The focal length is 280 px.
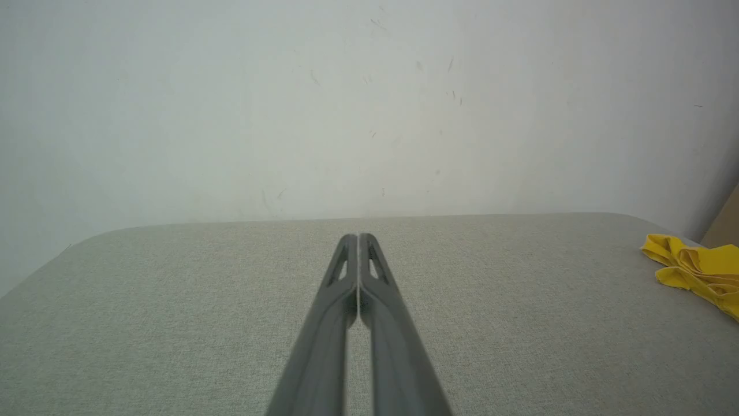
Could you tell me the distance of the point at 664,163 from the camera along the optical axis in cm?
73.0

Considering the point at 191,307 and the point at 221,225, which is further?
the point at 221,225

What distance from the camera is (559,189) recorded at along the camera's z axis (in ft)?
2.358

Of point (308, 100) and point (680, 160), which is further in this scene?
point (680, 160)

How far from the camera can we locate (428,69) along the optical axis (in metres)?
0.564

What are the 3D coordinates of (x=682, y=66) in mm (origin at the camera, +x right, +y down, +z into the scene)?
(740, -315, 626)

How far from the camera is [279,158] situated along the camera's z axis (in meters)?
0.596

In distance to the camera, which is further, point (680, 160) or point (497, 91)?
point (680, 160)

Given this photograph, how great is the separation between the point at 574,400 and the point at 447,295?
5.20 inches

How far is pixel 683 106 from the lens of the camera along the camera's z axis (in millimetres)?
669

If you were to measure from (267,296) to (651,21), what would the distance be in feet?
3.004

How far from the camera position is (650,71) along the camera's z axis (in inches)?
24.52

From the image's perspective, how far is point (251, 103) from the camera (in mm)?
546

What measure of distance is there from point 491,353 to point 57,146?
0.799 m

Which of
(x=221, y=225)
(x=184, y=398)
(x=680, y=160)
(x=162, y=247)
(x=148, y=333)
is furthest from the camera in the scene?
(x=680, y=160)

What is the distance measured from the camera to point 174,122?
0.540 metres

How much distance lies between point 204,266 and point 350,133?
1.201 ft

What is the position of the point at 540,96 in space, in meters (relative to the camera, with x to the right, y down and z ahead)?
(0.375, -0.225, 0.615)

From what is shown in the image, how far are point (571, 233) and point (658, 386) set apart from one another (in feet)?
0.899

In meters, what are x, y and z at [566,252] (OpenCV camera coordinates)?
(0.283, 0.075, 0.401)

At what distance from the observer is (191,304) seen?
0.295 meters

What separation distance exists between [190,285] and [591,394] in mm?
398

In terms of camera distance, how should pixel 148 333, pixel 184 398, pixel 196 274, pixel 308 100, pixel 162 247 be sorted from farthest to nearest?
1. pixel 308 100
2. pixel 162 247
3. pixel 196 274
4. pixel 148 333
5. pixel 184 398
